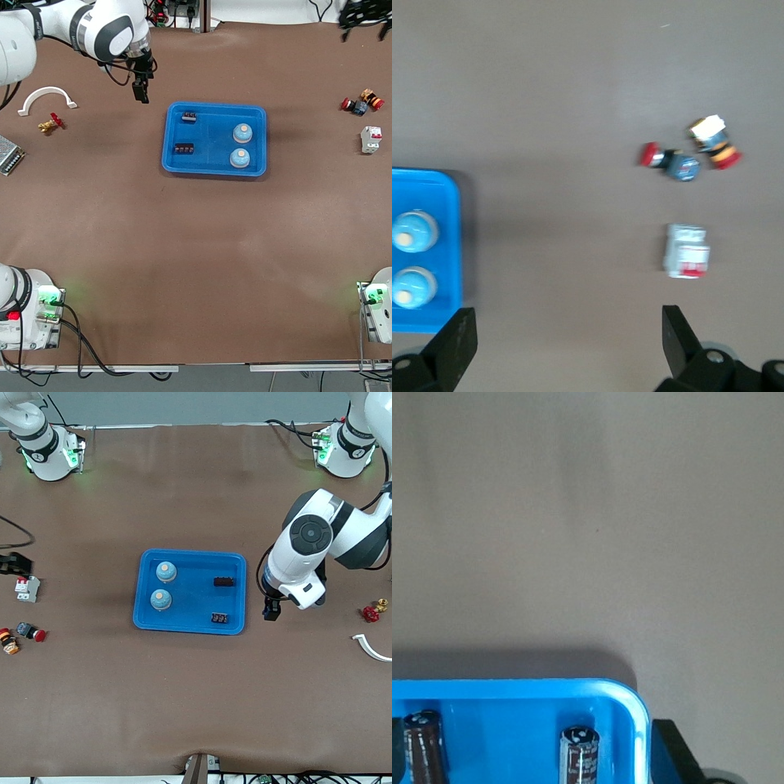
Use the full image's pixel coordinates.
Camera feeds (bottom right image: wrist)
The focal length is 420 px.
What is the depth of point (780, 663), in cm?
31.8
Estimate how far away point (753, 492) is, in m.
0.295
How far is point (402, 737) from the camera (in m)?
0.151
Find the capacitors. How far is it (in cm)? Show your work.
Location: (581, 762)
Endpoints: (559, 763), (597, 763)
Size in pixels = 597 - 559 = 38 px
Real size: about 2.8 cm
Distance from the camera = focal length * real size / size in pixels = 420 * 2.8 / 38 = 30.9 cm
